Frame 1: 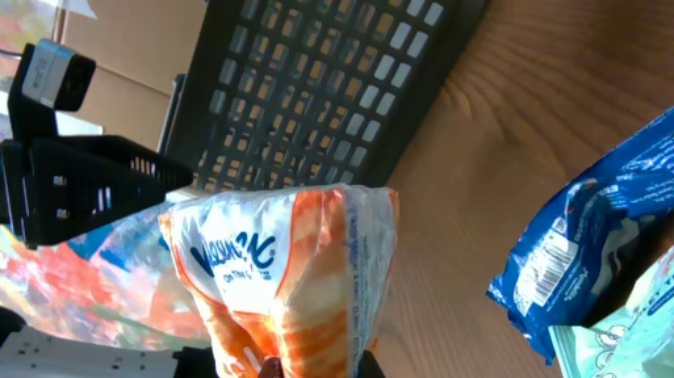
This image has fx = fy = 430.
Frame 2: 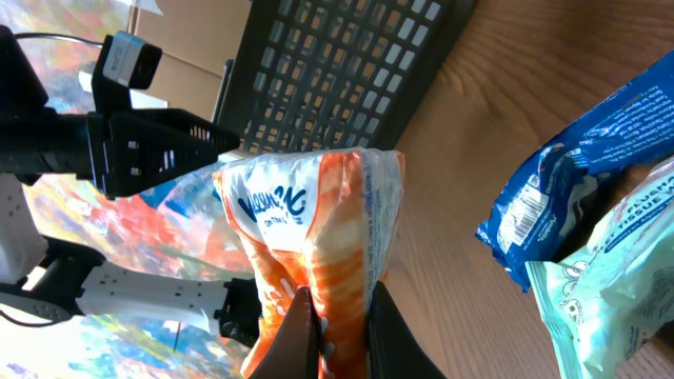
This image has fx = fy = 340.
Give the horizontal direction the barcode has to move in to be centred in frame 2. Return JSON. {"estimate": "left"}
